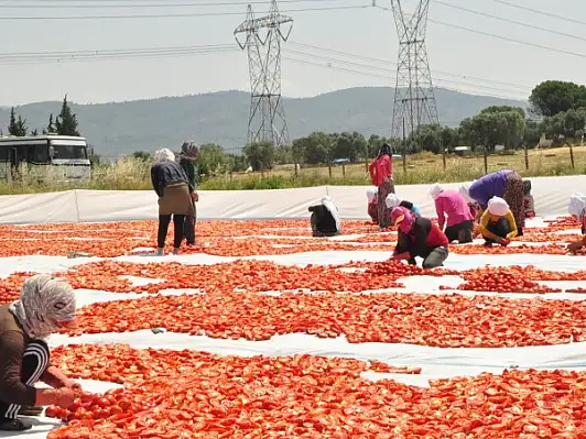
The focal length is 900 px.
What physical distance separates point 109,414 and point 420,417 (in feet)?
5.45

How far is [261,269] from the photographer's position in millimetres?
11822

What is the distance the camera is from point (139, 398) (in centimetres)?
510

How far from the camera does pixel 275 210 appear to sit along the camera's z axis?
25.6 m

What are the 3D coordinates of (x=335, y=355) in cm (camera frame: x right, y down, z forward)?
(32, 102, 671)

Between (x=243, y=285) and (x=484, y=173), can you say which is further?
(x=484, y=173)

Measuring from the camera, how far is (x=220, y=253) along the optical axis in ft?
47.1

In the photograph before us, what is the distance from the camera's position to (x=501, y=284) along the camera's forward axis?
9.44m

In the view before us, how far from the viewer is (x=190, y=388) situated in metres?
5.35

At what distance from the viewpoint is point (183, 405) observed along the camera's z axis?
4996 millimetres

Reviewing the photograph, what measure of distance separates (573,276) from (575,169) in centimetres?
2021

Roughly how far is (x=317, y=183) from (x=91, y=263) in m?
19.5

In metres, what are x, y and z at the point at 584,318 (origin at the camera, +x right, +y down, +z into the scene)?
(2.40, 0.82, 7.39)

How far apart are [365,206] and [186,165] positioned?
29.6 ft

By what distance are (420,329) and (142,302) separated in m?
3.22

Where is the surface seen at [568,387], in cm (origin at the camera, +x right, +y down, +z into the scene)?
(161, 98, 522)

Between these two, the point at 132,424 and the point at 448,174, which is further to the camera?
the point at 448,174

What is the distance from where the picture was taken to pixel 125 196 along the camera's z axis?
27929mm

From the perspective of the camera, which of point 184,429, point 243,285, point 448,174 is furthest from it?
point 448,174

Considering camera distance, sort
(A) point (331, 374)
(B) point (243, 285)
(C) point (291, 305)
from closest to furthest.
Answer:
1. (A) point (331, 374)
2. (C) point (291, 305)
3. (B) point (243, 285)

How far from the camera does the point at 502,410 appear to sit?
15.5 feet

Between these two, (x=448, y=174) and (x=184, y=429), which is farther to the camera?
(x=448, y=174)

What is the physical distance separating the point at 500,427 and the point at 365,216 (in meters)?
19.6
